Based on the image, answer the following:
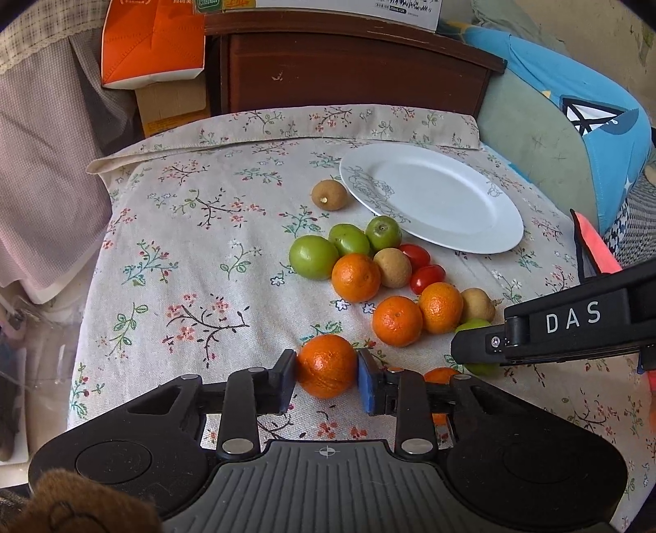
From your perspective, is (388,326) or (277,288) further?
(277,288)

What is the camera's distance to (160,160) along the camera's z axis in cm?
30.9

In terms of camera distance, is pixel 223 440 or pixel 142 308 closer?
pixel 223 440

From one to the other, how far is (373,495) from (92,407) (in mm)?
176

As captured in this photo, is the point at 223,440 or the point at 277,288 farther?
the point at 277,288

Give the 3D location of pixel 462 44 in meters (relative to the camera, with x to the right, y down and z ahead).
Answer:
(0.210, -0.376, 0.336)

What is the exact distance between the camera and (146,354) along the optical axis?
0.160 metres

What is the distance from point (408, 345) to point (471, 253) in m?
0.121

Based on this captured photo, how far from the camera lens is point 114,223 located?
234 mm

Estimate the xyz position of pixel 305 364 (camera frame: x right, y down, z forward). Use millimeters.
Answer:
(-11, 38, 140)

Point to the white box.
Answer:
(349, 8)

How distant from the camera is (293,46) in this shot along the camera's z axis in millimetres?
308

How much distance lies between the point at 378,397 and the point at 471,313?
11.0 cm

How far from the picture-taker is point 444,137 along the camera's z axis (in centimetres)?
43.4

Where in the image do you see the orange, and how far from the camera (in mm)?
(326,364), 135 mm

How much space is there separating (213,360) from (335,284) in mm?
88

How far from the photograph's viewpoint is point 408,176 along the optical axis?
32.2 cm

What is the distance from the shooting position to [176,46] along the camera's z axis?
1.014ft

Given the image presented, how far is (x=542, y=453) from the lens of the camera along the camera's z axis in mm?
49
